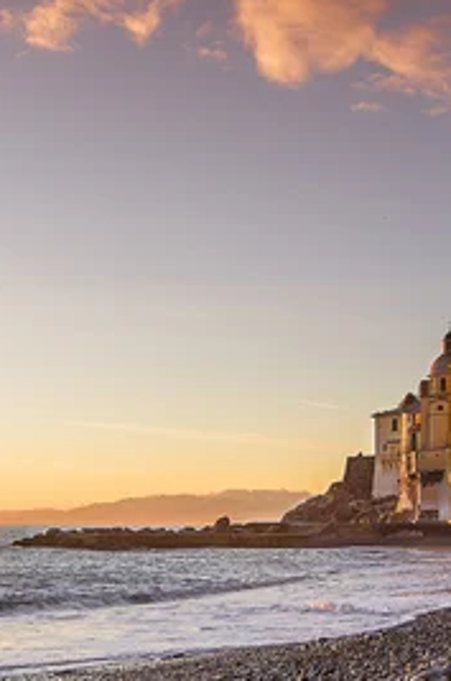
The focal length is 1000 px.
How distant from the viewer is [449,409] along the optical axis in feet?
260

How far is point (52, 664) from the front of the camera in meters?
13.1

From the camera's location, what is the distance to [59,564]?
50.2 metres

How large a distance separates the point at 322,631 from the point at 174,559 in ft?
130

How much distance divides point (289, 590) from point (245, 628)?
1041cm

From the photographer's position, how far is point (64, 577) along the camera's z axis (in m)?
36.7

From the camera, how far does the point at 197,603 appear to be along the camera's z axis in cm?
2395

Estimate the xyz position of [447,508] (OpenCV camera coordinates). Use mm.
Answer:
(16857, 12764, 74855)

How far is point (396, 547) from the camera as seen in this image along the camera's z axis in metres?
63.4

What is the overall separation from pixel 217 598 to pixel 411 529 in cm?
4694

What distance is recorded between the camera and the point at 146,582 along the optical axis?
32.3 m

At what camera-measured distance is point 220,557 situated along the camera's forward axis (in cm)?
5769

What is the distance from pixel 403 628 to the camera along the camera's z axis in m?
14.5

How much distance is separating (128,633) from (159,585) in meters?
13.7

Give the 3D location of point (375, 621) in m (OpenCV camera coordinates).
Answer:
(2.75, 5.11, 17.73)

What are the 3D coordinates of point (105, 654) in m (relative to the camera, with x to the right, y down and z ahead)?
(-1.75, 4.54, 14.10)
